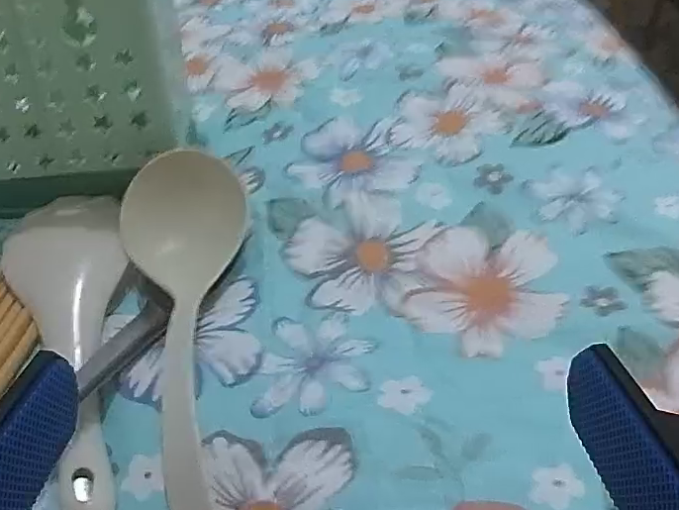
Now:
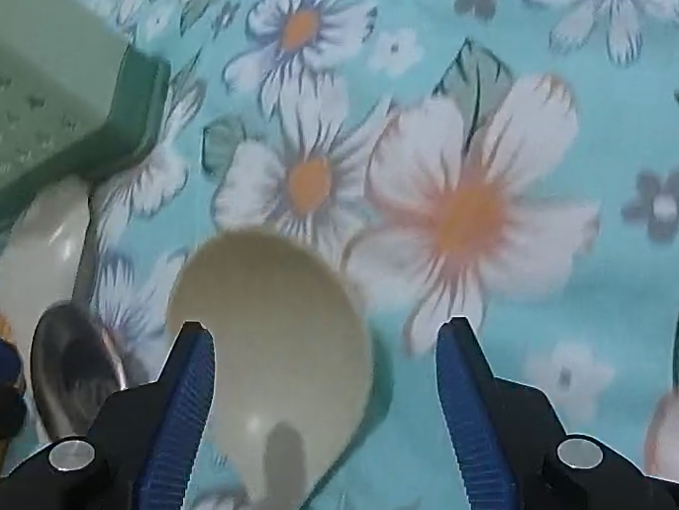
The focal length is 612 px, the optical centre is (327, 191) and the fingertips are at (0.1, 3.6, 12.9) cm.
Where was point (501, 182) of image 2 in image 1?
[509, 278]
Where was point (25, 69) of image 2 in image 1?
[157, 90]
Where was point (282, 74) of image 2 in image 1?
[345, 185]
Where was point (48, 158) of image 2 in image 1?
[97, 172]
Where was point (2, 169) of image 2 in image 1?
[42, 162]
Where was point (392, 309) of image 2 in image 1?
[443, 333]
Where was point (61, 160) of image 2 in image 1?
[107, 179]
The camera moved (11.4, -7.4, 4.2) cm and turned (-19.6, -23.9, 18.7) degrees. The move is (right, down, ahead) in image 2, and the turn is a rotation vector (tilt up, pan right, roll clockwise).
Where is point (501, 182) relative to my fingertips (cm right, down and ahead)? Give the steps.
Same point in image 1: (509, 278)
Lens distortion: small
With the camera's turn undone = (509, 278) rotated by (19.6, 23.9, -18.7) degrees = (845, -73)
Shift in x = 845 - 501 = 344 px
Pixels from centre = 845 - 327 = 518 px
Depth = (focal length * move right - pixels from centre * move ahead) / shift = (612 * 11.4 - 518 * 4.2) / 344 = (6976.8 - 2175.6) / 344 = 4801.2 / 344 = 14.0 cm
Right of the camera = (x - centre x) * depth / focal length = (501 - 327) * 14.0 / 612 = 4.0 cm
Down from the camera = (y - centre y) * depth / focal length = (182 - 191) * 14.0 / 612 = -0.2 cm
Offset = (right, down, depth) - fingertips = (4.0, -0.2, 14.0) - (0.1, 3.6, 12.9) = (3.9, -3.8, 1.1) cm
Between the fingers? no
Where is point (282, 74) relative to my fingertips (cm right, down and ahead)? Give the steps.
Same point in image 1: (345, 185)
Lens distortion: small
With the camera's turn undone = (345, 185) rotated by (19.6, 23.9, -18.7) degrees = (587, -100)
Shift in x = 587 - 282 = 305 px
Pixels from centre = 587 - 327 = 260 px
Depth = (focal length * move right - pixels from centre * move ahead) / shift = (612 * 11.4 - 260 * 4.2) / 305 = (6976.8 - 1092) / 305 = 5884.8 / 305 = 19.3 cm
Right of the camera = (x - centre x) * depth / focal length = (282 - 327) * 19.3 / 612 = -1.4 cm
Down from the camera = (y - centre y) * depth / focal length = (74 - 191) * 19.3 / 612 = -3.7 cm
Offset = (right, down, depth) - fingertips = (-1.4, -3.7, 19.3) - (0.1, 3.6, 12.9) = (-1.5, -7.3, 6.4) cm
Between the fingers? no
